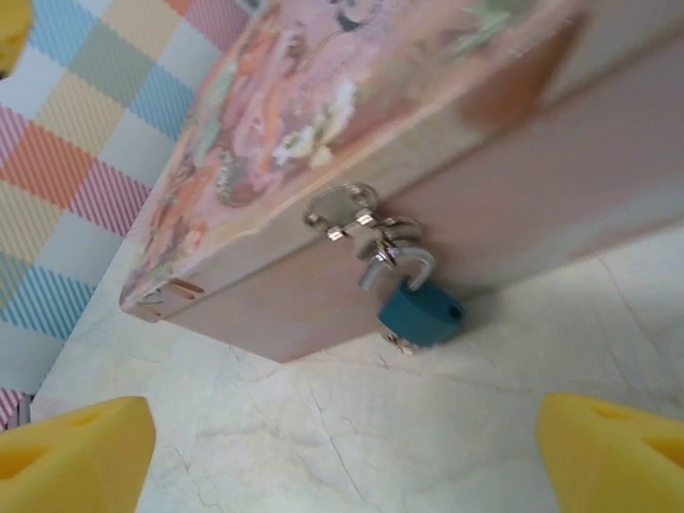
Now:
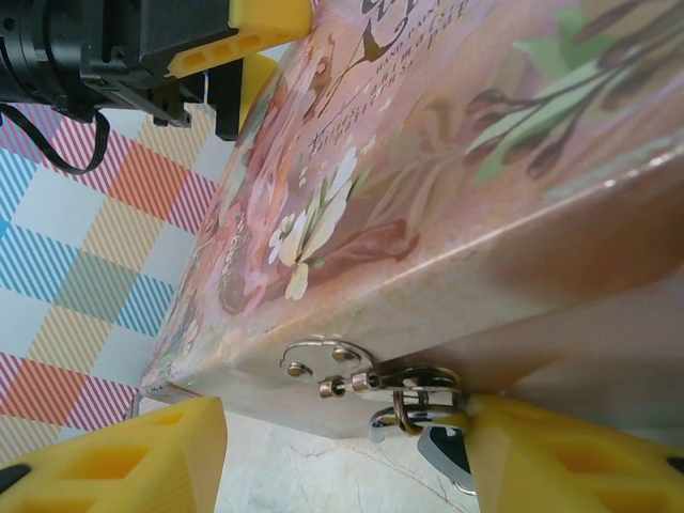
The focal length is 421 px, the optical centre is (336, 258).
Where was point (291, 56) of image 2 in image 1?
[250, 39]
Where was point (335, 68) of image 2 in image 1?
[311, 41]
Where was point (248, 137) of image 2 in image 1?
[211, 103]
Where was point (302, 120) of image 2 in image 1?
[283, 78]
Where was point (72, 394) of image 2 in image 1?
out of view
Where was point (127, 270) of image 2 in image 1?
[18, 260]
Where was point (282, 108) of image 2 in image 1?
[255, 74]
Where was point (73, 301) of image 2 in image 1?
out of view
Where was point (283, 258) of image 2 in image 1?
[296, 154]
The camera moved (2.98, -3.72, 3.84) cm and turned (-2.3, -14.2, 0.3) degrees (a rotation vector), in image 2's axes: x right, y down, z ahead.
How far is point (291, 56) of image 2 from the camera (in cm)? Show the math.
In image 1: (250, 39)
Lens distortion: small
Corrected for the turn = (250, 39) rotated by (2.3, 14.2, -0.3) degrees = (354, 22)
Parallax in x = 354 - 291 = 63 px
Pixels from centre = 354 - 336 = 18 px
Depth = (focal length × move right - pixels from centre × move ahead) / parallax = (421 × 2.98 - 18 × 3.84) / 63 = (1254.58 - 69.12) / 63 = 1185.46 / 63 = 18.8 cm
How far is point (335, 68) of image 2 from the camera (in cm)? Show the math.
In image 1: (311, 41)
Lens distortion: small
Corrected for the turn = (311, 41) rotated by (2.3, 14.2, -0.3) degrees = (416, 15)
Parallax in x = 416 - 335 = 81 px
Pixels from centre = 416 - 336 = 80 px
Depth = (focal length × move right - pixels from centre × move ahead) / parallax = (421 × 2.98 - 80 × 3.84) / 81 = (1254.58 - 307.2) / 81 = 947.38 / 81 = 11.7 cm
